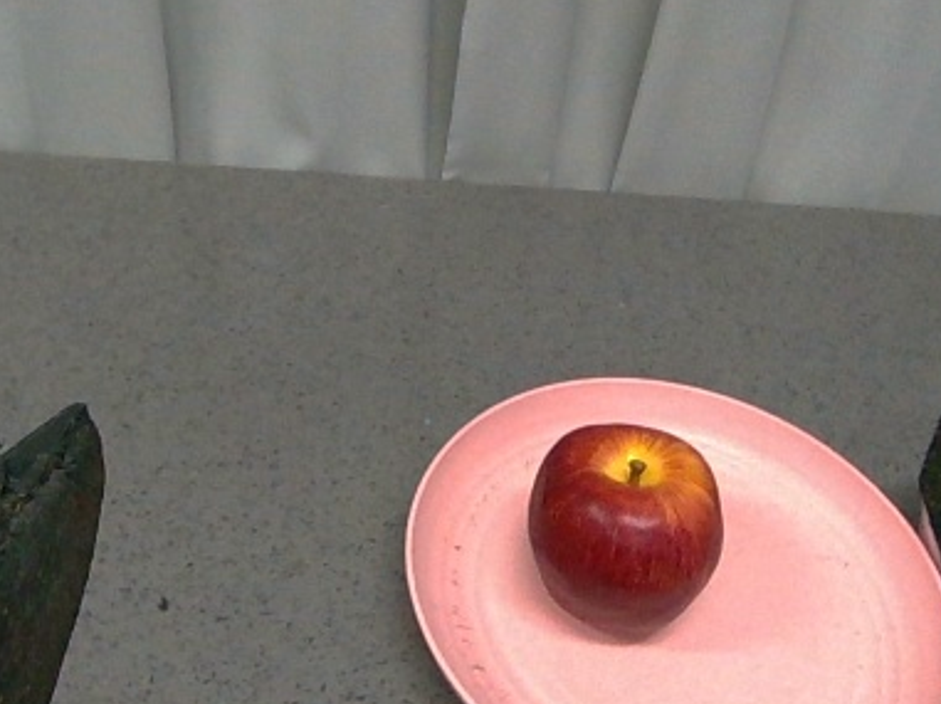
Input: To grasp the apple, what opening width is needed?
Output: ~7.4 centimeters.
